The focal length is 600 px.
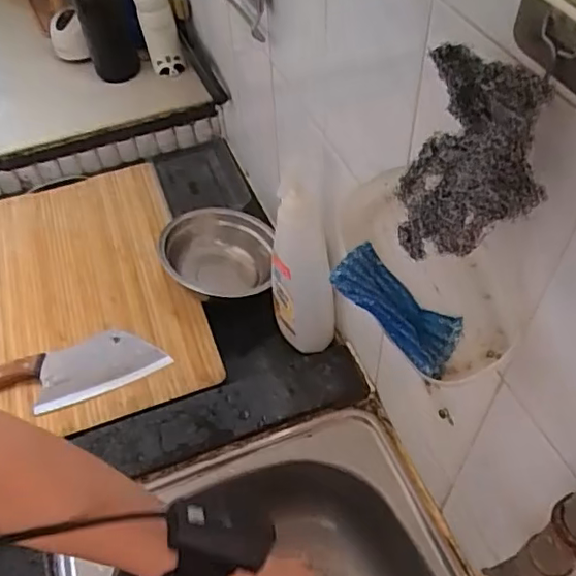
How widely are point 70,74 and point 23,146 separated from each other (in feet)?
0.607

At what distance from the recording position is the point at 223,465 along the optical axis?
2.213 ft

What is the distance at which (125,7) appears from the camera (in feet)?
3.162

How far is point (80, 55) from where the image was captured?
3.378 ft

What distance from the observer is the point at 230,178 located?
1021mm

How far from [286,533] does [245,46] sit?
74.7 cm

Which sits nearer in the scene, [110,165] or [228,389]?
[228,389]

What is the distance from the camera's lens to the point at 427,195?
329 millimetres

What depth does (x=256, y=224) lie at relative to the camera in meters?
0.851

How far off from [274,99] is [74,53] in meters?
0.354

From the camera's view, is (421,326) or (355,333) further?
(355,333)

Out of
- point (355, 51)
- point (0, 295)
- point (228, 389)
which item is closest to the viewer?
point (228, 389)

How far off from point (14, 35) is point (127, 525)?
3.473 feet

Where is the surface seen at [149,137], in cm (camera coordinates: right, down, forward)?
(-23.1, -25.0, 99.3)

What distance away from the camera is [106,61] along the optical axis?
3.357ft

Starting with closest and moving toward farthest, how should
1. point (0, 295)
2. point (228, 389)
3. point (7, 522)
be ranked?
point (7, 522) < point (228, 389) < point (0, 295)

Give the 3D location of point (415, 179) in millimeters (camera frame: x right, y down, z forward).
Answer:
(73, -62, 341)

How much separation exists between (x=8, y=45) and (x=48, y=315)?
62.5 cm

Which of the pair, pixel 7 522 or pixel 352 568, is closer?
pixel 7 522

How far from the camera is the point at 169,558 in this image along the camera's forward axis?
400 mm

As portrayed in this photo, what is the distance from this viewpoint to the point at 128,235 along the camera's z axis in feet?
2.910

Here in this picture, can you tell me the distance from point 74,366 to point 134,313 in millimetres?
106

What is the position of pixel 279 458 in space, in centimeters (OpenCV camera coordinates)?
(-1.0, 19.5, 68.0)
